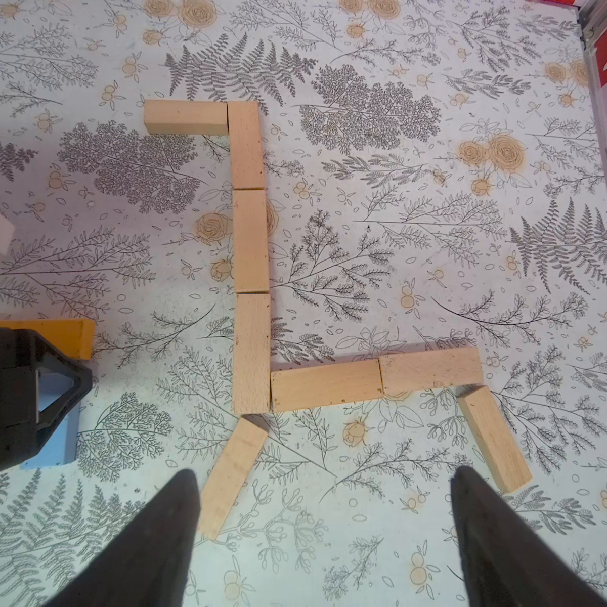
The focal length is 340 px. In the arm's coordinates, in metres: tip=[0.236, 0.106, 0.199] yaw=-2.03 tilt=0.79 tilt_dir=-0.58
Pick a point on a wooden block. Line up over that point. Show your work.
Wooden block: pixel (251, 247)
Going straight down, the gripper lands at: (296, 445)
Gap right in the image ≈ -0.045 m
Gap up in the image ≈ 0.150 m
Image right, in the arm's axes = (cos(yaw), sin(yaw)) = (cos(-2.03), sin(-2.03)) = (-0.443, -0.896)
Image up, in the arm's axes = (-sin(yaw), cos(yaw)) = (0.896, -0.443)
Move = gap right × image right + gap up × image up = -0.045 × (-0.443, -0.896) + 0.150 × (0.896, -0.443) = (0.154, -0.026) m
Target = tip + move = (0.236, 0.106) + (0.154, -0.026) = (0.390, 0.080) m
Distance to move = √(0.154² + (-0.026)²) = 0.156 m
Lined up before moving (within 0.02 m)? 0.156 ≥ 0.02, so no
